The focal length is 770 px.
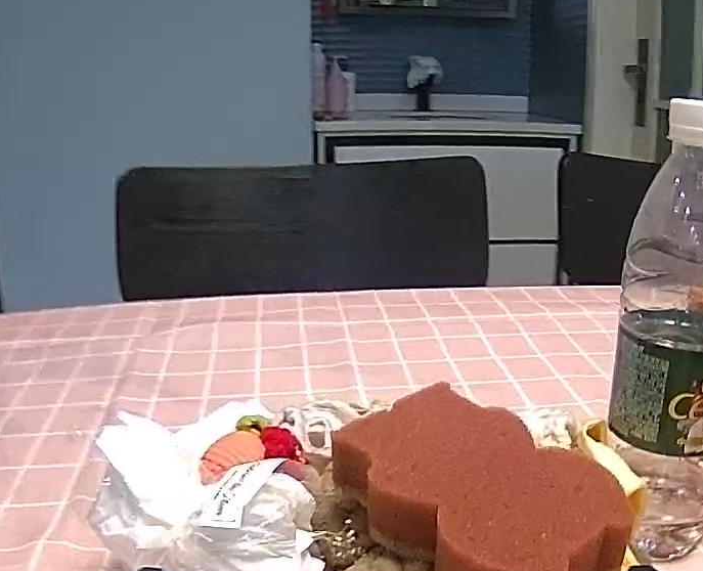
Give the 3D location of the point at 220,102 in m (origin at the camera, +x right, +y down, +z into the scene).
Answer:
(-0.354, -0.499, 2.018)

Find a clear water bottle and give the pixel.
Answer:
[682, 336]

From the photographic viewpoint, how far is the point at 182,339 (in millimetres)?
666

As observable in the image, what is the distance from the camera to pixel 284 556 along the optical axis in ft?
0.942

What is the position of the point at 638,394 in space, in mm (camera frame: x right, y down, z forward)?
(134, 49, 339)

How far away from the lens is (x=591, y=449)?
1.115 ft

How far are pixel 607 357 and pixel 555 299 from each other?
0.156m

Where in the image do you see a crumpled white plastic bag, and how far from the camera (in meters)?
[213, 519], 0.283 meters

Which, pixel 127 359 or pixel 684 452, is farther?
pixel 127 359

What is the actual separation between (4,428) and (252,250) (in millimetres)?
375

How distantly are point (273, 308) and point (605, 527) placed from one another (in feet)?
1.700

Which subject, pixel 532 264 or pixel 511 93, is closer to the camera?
pixel 532 264

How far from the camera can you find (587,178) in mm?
918

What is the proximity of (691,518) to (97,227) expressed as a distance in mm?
1973

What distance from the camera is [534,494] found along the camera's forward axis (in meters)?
0.278

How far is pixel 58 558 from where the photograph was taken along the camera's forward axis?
1.190 ft

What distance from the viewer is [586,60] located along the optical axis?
2141mm

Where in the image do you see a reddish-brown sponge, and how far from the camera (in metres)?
[479,504], 0.275 metres

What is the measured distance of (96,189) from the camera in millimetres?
2053

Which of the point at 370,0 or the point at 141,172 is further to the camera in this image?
the point at 370,0
